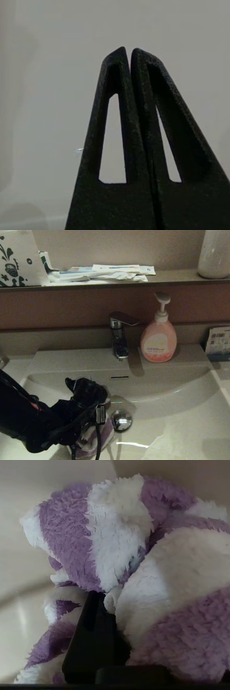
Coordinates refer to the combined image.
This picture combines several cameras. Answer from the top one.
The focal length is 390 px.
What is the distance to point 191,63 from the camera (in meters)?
0.252

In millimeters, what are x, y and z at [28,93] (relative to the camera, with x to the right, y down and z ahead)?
(-55, -14, 246)

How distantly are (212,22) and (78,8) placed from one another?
0.095 metres

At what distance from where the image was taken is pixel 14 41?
26.5cm

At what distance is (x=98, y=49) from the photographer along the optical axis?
25.9cm

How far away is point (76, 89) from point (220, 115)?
0.291ft

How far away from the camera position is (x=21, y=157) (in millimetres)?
227

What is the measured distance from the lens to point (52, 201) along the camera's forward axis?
214mm

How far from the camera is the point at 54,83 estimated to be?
248 mm

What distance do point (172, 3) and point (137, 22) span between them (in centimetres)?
3.1

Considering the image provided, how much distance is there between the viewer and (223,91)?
0.795ft

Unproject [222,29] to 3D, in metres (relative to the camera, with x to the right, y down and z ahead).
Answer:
(0.073, -0.058, 0.264)

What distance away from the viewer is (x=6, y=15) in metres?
0.276

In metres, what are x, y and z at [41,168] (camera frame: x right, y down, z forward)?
(-0.041, 0.029, 0.224)

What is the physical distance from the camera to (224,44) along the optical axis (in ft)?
0.847

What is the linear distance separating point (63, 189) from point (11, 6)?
0.472 feet
